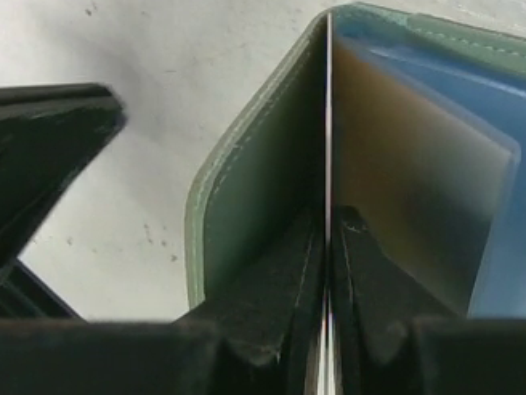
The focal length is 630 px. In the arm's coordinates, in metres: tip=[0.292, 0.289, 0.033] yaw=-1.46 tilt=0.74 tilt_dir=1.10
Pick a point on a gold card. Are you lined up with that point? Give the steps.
Gold card: at (409, 175)
Going straight down, the gripper lands at: (399, 163)
Gap right in the picture ≈ 0.014 m
Gap up in the picture ≈ 0.011 m
Picture right, in the arm's axes = (cos(yaw), sin(yaw)) = (cos(-1.46), sin(-1.46)) = (0.111, -0.994)
Picture up, in the arm's axes = (-sin(yaw), cos(yaw)) = (0.994, 0.111)
Move = gap right · picture right + gap up · picture up = 0.014 · (0.111, -0.994) + 0.011 · (0.994, 0.111) = (0.012, -0.013) m
Target = tip + move = (0.292, 0.289) + (0.012, -0.013) = (0.304, 0.276) m
Length of the move = √(0.012² + (-0.013)²) = 0.018 m
Lined up (within 0.02 m)? 0.018 < 0.02, so yes
